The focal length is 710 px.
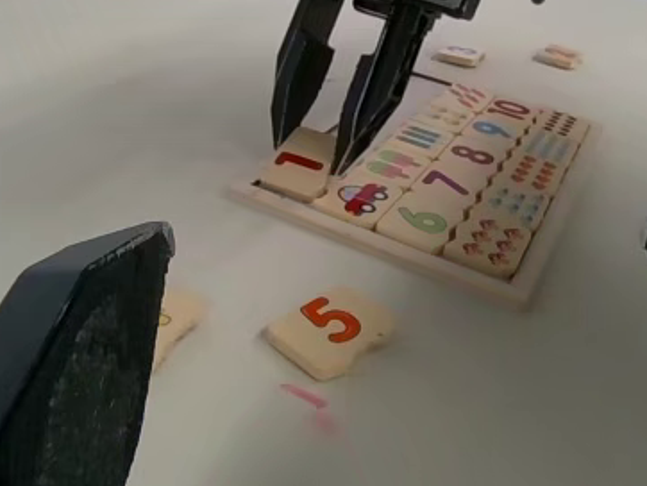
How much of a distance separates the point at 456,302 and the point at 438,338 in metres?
0.022

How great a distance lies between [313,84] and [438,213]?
0.265 ft

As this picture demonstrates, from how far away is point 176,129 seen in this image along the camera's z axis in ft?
1.118

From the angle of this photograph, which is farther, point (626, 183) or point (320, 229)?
point (626, 183)

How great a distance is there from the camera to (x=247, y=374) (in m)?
0.215

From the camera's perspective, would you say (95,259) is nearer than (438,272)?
Yes

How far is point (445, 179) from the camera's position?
319mm

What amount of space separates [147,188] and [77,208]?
3.0cm

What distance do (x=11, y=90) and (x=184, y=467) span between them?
0.252m

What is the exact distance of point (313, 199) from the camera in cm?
29.5

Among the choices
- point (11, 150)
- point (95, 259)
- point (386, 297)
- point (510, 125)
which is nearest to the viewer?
point (95, 259)

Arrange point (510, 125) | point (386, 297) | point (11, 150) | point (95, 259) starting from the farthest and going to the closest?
point (510, 125)
point (11, 150)
point (386, 297)
point (95, 259)

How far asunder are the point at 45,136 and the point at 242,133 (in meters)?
0.091

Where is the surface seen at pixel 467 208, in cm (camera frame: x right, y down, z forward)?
(6.2, -1.5, 30.3)

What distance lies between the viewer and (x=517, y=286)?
265 mm

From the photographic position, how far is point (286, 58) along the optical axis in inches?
11.63

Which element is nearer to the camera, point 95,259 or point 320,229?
point 95,259

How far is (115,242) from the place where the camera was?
0.276ft

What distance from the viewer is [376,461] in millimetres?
195

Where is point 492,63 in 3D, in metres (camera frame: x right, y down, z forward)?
(0.120, -0.128, 0.487)

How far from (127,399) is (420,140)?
0.285m

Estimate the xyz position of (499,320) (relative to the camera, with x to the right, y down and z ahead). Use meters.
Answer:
(0.062, 0.027, 0.250)

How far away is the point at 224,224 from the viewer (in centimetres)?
28.0
